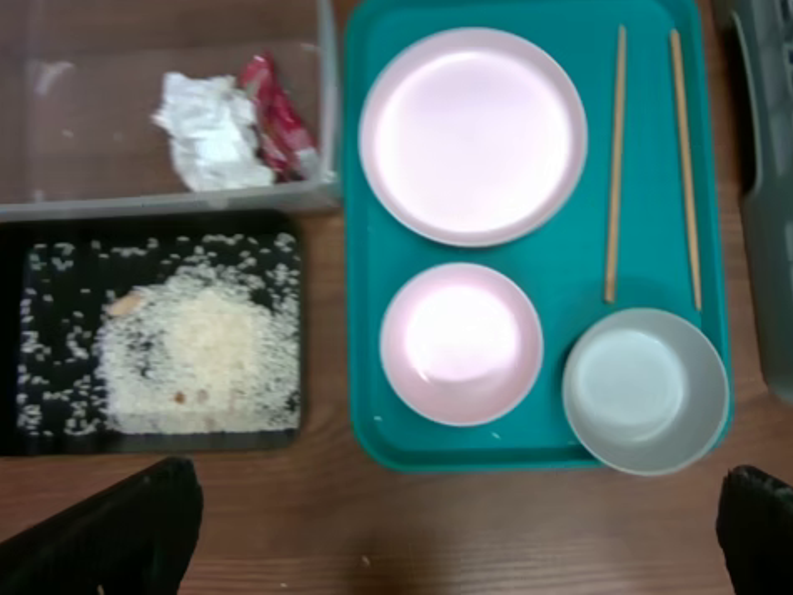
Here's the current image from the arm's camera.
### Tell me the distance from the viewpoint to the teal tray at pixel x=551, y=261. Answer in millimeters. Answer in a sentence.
The z-distance from the camera to the teal tray at pixel x=551, y=261 is 454 mm.

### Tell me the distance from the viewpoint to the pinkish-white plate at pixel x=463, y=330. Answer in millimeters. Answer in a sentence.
The z-distance from the camera to the pinkish-white plate at pixel x=463, y=330 is 443 mm.

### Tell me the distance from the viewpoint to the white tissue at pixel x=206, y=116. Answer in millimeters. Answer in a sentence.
The z-distance from the camera to the white tissue at pixel x=206, y=116 is 427 mm.

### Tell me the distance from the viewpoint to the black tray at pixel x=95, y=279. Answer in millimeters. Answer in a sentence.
The z-distance from the camera to the black tray at pixel x=95, y=279 is 467 mm.

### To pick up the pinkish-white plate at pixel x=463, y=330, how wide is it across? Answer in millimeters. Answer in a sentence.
To fit around the pinkish-white plate at pixel x=463, y=330, the fingers should spread 122 mm.

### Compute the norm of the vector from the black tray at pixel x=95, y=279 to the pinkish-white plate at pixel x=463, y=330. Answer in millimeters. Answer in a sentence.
The real-world distance between the black tray at pixel x=95, y=279 and the pinkish-white plate at pixel x=463, y=330 is approximately 322 mm.

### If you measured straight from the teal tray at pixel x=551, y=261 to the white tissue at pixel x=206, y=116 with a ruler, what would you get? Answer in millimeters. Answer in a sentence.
Measured in 3D, the distance from the teal tray at pixel x=551, y=261 to the white tissue at pixel x=206, y=116 is 301 mm.

